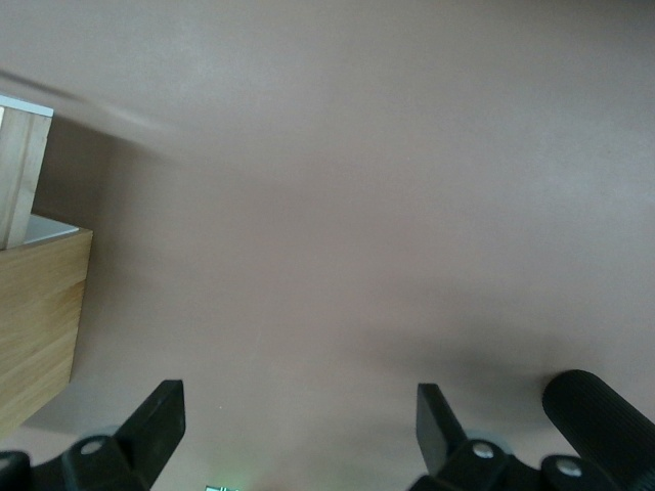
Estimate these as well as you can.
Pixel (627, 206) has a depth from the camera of 536 millimetres.
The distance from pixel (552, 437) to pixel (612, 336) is 185 millimetres.
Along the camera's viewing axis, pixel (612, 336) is 578 millimetres out.
